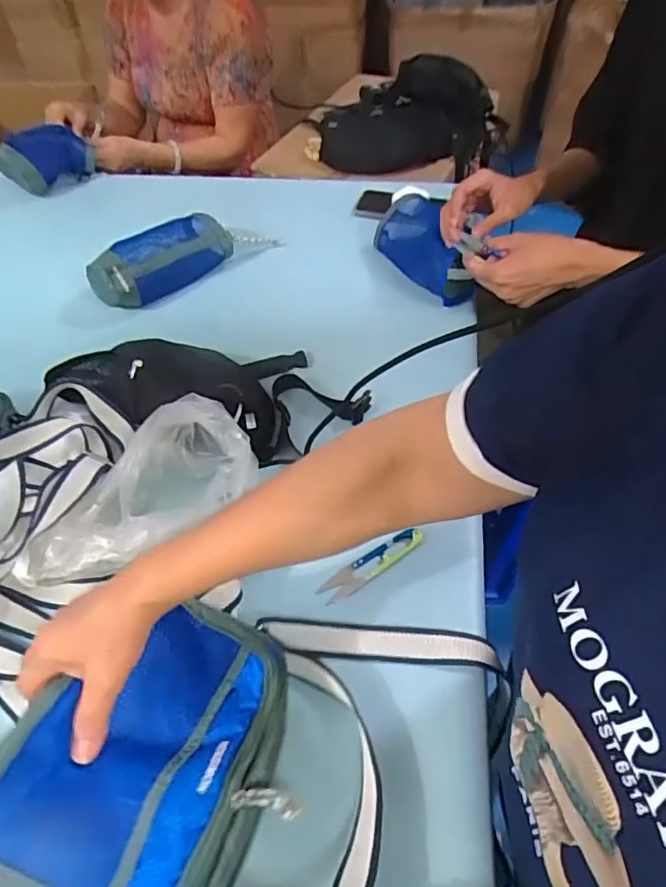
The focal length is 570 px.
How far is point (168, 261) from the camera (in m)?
0.834
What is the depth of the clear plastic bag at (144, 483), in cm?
56.5
